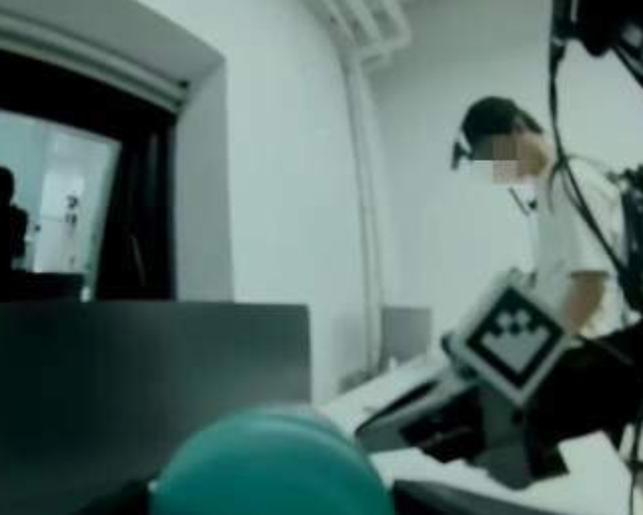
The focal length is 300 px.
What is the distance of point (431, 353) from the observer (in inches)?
57.13

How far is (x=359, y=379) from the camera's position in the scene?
1396mm

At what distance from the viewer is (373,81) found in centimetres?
210.1

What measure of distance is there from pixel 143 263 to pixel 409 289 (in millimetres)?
1460

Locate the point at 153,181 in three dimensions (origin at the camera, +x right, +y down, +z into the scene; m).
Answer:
(-0.503, -0.256, 0.856)

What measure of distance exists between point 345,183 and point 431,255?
66.1cm

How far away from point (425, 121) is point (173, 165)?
5.219 ft

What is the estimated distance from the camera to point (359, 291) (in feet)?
5.032

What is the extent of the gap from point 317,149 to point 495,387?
1272mm

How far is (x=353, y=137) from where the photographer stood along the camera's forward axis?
5.931 feet

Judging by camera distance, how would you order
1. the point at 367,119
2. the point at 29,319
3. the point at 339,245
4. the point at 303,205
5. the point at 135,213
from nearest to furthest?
1. the point at 29,319
2. the point at 135,213
3. the point at 303,205
4. the point at 339,245
5. the point at 367,119

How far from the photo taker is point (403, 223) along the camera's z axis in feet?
6.193

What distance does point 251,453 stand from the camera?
59mm

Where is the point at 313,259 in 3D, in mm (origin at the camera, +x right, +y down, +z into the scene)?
(-28, 7, 1118)

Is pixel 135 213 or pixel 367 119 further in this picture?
pixel 367 119

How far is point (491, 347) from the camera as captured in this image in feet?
0.605

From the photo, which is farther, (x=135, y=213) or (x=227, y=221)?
(x=135, y=213)

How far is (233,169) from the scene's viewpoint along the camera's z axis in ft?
2.597

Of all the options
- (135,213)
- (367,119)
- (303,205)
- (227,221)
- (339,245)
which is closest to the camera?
(227,221)

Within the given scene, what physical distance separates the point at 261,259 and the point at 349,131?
1.247 m

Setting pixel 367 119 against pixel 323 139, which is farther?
pixel 367 119

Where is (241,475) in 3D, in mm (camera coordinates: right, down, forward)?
(-18, 51, 57)

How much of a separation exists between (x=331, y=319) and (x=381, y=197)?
0.906 metres
